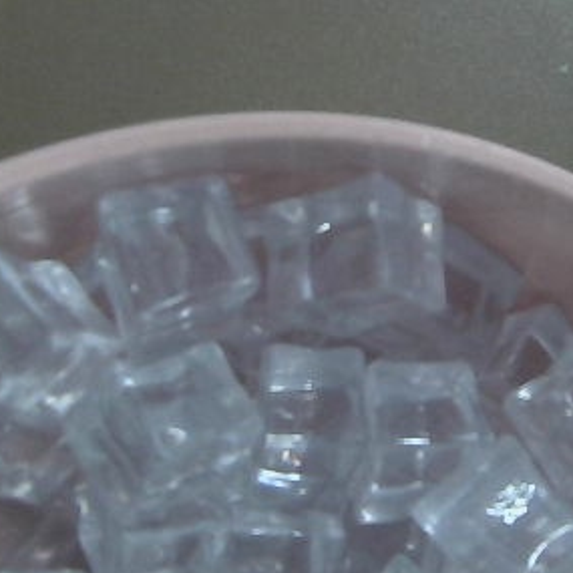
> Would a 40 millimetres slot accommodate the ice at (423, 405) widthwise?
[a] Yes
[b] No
a
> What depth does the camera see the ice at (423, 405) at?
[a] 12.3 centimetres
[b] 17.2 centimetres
b
